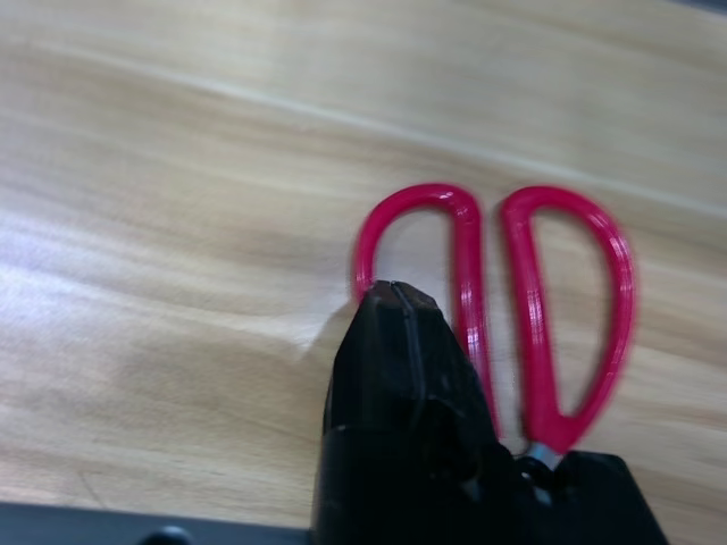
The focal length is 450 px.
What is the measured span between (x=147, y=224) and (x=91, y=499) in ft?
0.266

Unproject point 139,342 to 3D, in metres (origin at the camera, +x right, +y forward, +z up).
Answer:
(-0.066, 0.134, -0.021)

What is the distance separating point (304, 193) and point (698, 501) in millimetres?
149

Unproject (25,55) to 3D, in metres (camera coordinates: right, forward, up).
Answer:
(-0.121, 0.163, 0.080)

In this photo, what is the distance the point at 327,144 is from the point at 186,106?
0.052 m

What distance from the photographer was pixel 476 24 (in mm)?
172

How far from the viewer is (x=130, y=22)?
0.168 metres

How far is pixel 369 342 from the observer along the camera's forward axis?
0.093 meters

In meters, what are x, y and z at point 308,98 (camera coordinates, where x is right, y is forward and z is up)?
(-0.018, 0.161, 0.063)

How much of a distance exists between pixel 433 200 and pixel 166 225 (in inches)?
3.42

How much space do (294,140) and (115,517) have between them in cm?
12.5

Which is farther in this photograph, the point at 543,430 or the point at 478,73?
the point at 478,73

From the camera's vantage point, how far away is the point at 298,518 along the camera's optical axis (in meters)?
0.122

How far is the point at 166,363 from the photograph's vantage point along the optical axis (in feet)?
0.435

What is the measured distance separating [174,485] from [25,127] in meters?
0.130

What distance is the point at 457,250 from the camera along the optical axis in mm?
143

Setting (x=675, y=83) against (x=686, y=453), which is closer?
(x=686, y=453)

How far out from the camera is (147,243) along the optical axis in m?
0.143

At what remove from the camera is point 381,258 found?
0.472ft

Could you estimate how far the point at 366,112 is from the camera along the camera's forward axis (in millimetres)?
159
